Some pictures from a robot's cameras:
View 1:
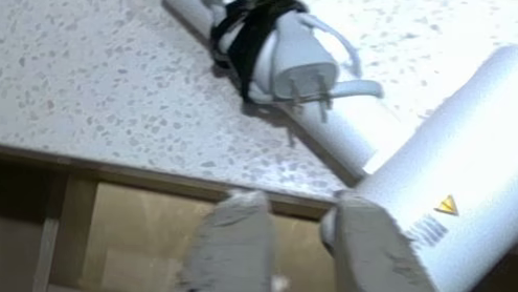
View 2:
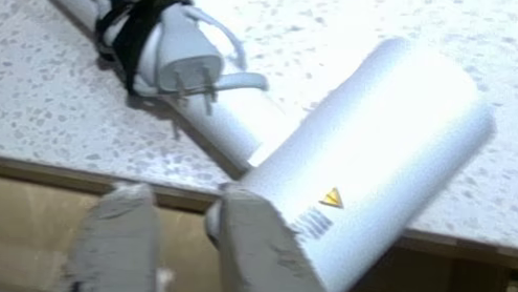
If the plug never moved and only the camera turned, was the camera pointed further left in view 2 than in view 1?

No

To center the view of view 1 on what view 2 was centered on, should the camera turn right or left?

Right

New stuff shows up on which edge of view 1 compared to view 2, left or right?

Left

